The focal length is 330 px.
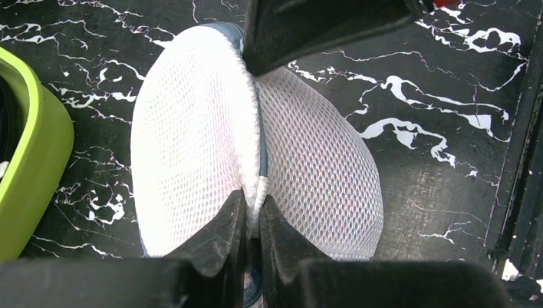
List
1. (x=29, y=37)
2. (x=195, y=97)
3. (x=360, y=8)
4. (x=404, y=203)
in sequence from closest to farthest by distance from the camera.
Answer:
(x=360, y=8), (x=195, y=97), (x=404, y=203), (x=29, y=37)

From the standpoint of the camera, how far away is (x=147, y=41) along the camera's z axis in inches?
14.05

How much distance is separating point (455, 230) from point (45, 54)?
0.461m

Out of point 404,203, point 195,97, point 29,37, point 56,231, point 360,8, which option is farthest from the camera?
point 29,37

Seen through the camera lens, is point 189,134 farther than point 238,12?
No

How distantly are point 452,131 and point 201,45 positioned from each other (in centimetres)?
22.7

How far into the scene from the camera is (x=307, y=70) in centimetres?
32.1

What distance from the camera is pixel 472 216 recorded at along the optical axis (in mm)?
271

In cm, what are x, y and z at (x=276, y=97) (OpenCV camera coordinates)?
(0.2, -2.7, 16.1)

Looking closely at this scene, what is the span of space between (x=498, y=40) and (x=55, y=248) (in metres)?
0.460

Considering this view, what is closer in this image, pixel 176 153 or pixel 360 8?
pixel 360 8

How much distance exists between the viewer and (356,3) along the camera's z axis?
127 mm

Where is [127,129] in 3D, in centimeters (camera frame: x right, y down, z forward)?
(-14.9, -2.5, 33.7)

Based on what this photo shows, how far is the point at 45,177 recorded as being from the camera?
30.1 centimetres

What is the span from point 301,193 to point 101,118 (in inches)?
10.82

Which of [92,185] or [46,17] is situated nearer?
[92,185]

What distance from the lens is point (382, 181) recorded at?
288 mm

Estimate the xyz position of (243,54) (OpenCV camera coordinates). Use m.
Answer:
(-0.013, -0.045, 0.152)

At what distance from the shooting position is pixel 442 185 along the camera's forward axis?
0.918 feet

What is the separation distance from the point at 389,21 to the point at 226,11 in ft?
0.877

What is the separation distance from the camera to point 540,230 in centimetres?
26.3

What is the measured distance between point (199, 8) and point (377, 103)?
0.212 metres

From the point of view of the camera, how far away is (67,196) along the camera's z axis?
330 millimetres
